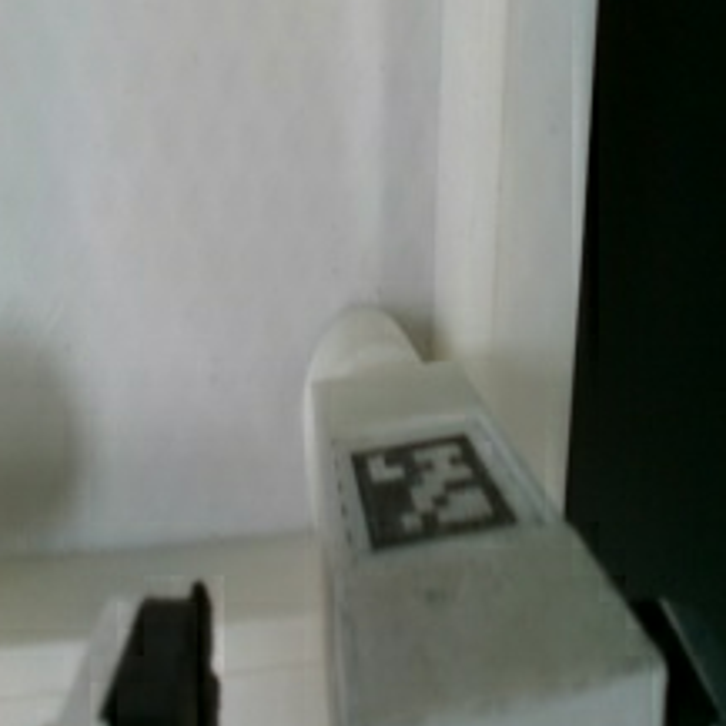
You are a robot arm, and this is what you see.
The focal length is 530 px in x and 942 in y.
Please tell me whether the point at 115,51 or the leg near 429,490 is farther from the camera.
the point at 115,51

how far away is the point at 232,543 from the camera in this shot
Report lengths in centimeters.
14.1cm

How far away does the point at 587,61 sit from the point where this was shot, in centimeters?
11.6cm

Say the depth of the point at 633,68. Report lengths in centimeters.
14.6cm

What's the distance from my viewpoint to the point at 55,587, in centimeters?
12.6cm

